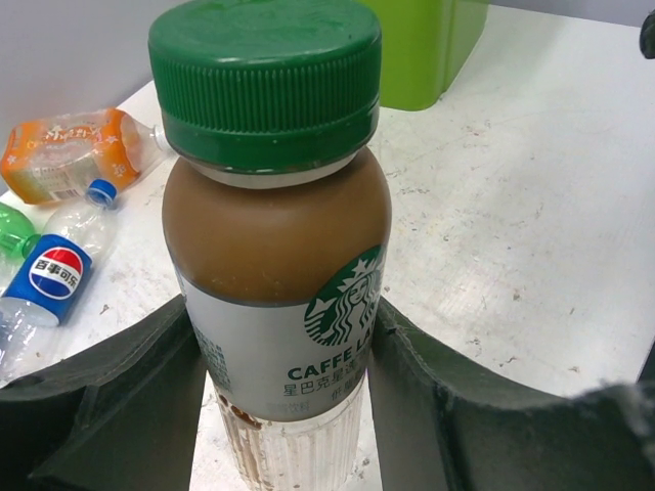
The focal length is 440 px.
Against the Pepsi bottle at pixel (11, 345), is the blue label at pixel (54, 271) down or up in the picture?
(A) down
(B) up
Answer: B
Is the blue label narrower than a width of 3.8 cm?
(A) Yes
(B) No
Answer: B
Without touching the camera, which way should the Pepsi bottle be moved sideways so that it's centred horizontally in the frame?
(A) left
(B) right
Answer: B
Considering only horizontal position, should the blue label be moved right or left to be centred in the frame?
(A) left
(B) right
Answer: B
